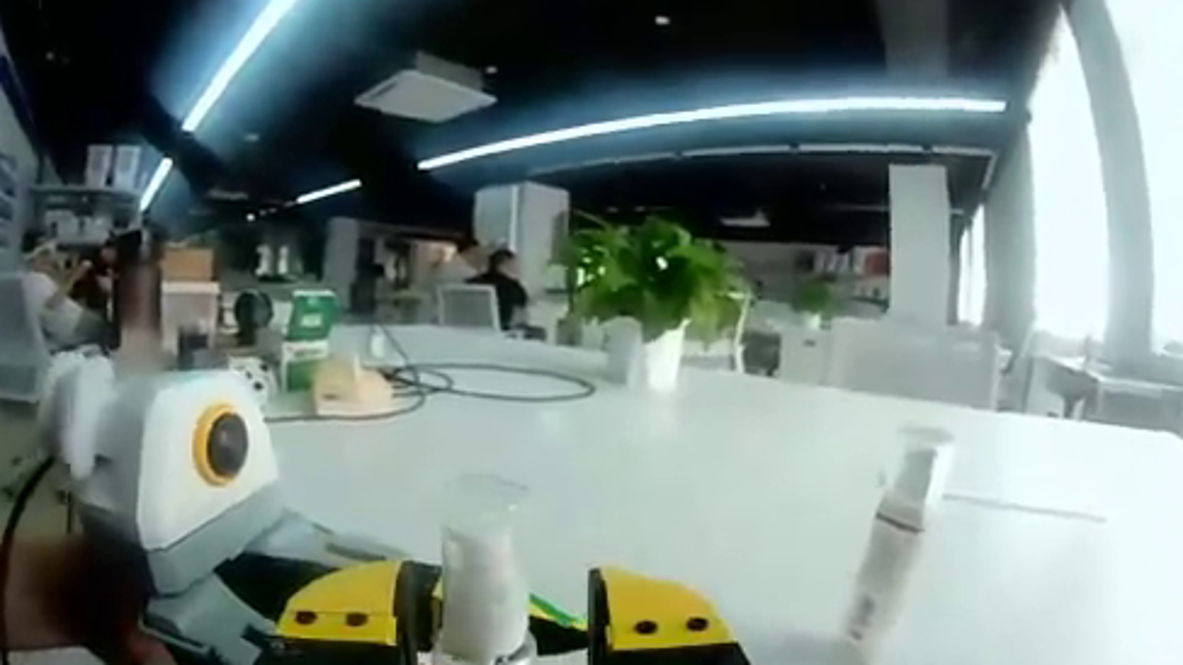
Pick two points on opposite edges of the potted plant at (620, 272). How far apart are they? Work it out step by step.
Real size ≈ 27.2 cm
Edge pixels: (574, 232), (686, 329)
Apparent size = √((686 - 574)² + (329 - 232)²) = 148 px
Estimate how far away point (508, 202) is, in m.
5.407
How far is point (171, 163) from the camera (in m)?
4.389
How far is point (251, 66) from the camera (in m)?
3.346
